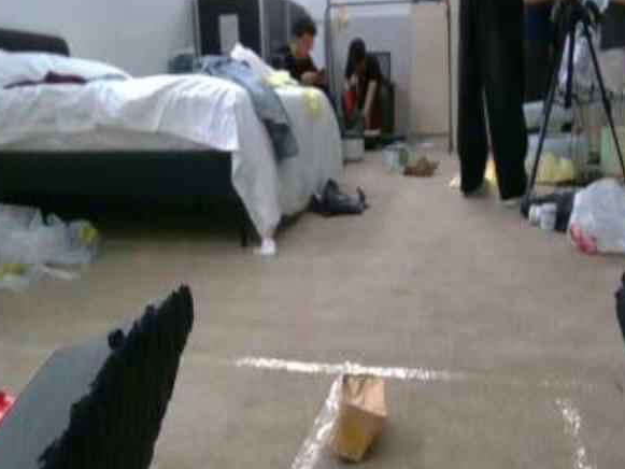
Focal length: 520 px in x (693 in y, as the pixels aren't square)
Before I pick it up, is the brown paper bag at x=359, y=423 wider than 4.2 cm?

Yes.

